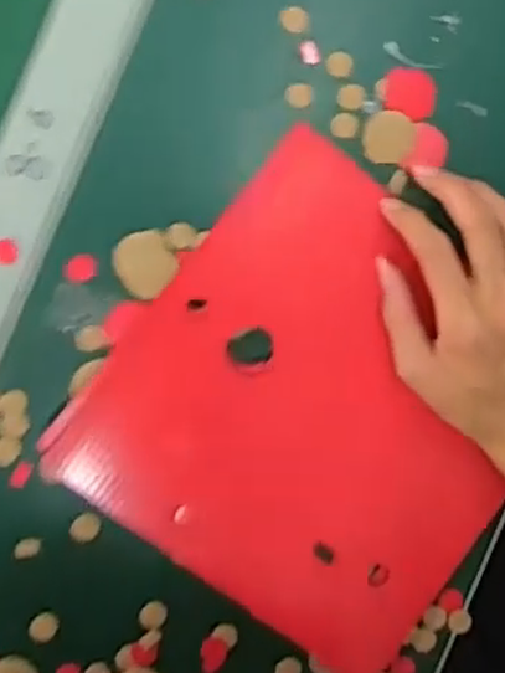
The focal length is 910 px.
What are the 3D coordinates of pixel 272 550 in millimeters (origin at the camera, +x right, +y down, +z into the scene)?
(11, 118, 515)

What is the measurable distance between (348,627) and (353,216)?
0.229 metres

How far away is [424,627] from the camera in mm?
531

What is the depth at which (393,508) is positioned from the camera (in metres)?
0.511

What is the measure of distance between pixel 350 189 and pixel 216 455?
0.532 ft

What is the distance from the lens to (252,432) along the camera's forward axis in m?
0.503

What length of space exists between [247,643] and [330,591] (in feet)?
0.186

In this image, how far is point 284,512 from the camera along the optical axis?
51.0cm

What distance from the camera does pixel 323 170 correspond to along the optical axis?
1.605 ft

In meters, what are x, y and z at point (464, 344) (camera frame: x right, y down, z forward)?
(0.107, 0.004, 0.458)

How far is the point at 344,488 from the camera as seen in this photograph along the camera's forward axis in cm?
50.9

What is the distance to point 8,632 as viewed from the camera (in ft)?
1.704

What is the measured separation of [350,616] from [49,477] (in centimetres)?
18.3

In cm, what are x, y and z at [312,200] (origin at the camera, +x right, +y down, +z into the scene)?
(3.2, -7.4, 49.0)

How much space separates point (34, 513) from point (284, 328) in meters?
0.169

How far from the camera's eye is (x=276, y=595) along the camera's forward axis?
1.708ft

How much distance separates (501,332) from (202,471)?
17.9 cm

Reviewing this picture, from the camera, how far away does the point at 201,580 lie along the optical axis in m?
0.521
